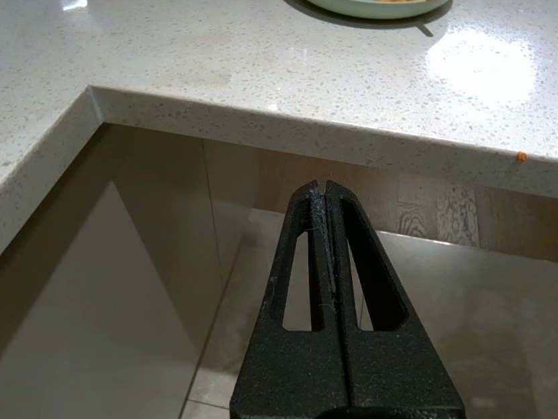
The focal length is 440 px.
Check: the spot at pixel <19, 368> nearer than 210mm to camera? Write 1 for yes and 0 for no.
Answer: 0
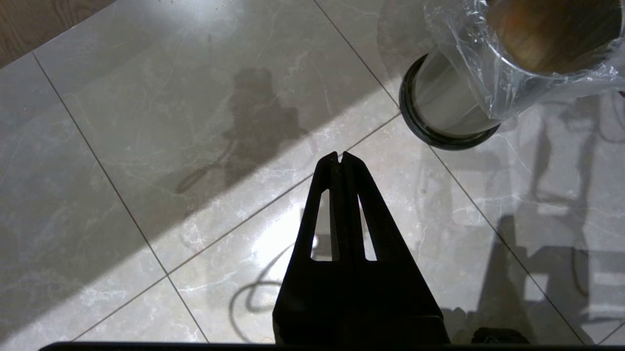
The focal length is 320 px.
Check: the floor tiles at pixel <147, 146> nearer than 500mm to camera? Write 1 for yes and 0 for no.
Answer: 0
